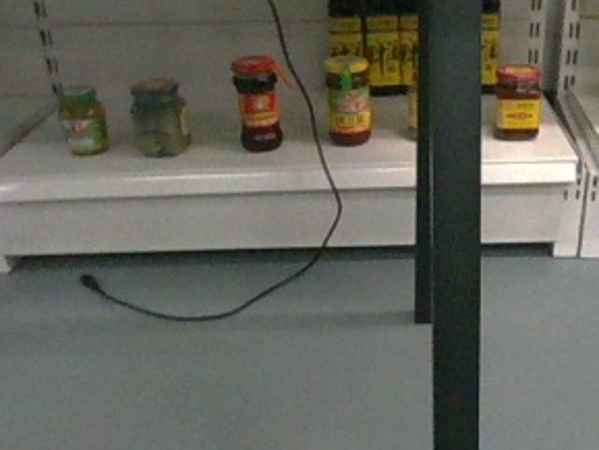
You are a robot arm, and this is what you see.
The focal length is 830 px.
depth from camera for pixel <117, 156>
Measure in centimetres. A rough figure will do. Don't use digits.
One hundred forty-four centimetres.
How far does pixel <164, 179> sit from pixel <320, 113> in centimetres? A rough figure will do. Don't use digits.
Thirty-five centimetres.
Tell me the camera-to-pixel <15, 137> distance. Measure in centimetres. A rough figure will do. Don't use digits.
One hundred fifty-seven centimetres.
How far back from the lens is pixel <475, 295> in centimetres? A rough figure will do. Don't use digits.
Sixty-four centimetres.
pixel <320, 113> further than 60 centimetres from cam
Yes.
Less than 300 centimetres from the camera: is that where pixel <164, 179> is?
Yes.
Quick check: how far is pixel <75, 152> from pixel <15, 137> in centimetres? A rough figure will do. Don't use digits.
Eighteen centimetres.
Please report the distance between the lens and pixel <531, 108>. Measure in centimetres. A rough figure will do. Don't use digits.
One hundred thirty-five centimetres.
